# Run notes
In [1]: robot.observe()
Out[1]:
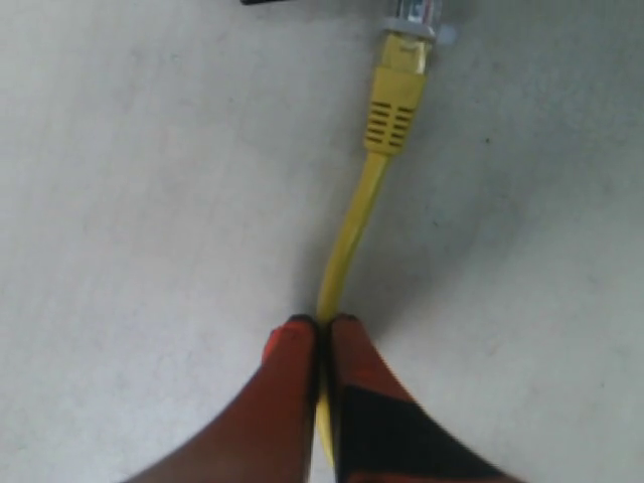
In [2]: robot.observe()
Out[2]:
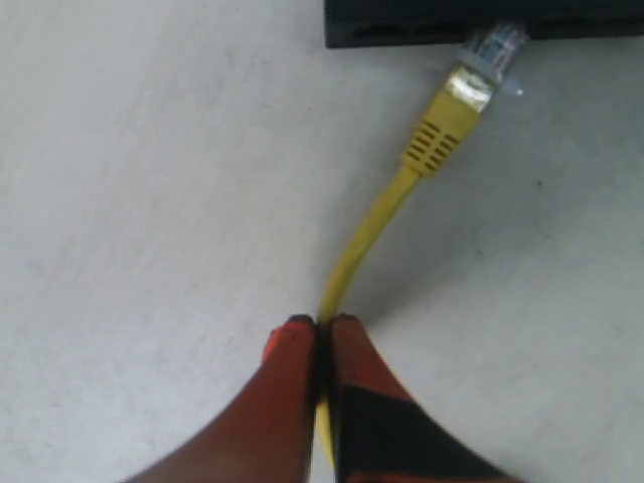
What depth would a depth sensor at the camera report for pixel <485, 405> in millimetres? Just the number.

138

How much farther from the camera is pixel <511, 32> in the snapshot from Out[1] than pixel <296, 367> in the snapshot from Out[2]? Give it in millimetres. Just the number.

30

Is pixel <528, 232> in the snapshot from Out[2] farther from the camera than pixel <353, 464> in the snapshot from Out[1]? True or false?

true

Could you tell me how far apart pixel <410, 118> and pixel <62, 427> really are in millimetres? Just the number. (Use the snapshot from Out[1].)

120

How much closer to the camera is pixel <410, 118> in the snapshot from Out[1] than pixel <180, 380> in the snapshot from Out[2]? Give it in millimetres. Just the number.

26

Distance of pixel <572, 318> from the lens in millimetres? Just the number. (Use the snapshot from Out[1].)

128

